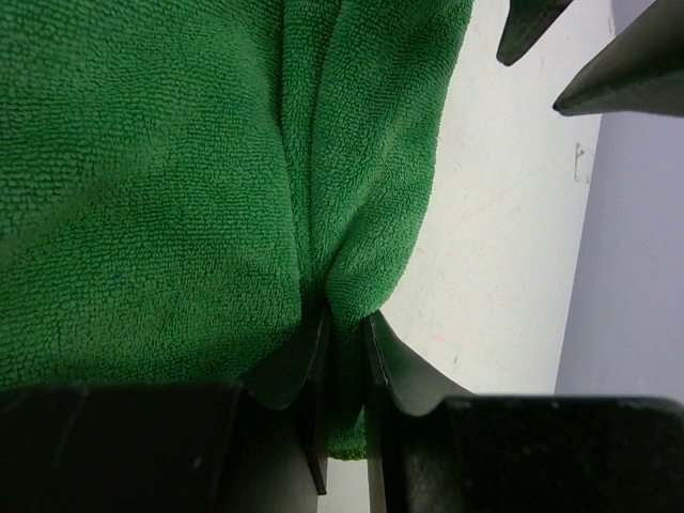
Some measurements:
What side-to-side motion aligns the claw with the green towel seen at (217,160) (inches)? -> left: 1.3 inches
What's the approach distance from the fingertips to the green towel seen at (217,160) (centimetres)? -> 0.9 centimetres
